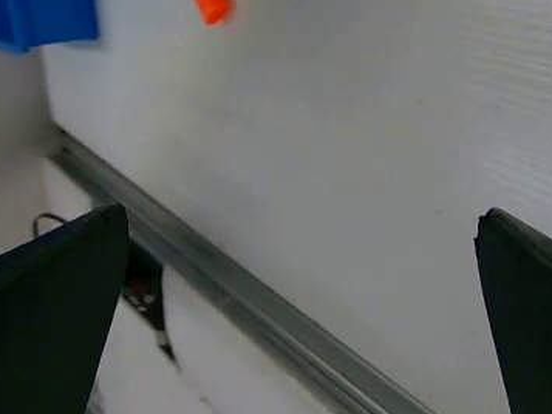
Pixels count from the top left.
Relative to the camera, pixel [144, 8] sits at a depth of 556 mm.
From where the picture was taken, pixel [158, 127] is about 604 mm away.
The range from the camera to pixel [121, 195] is 753 mm.
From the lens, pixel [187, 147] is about 563 mm away.
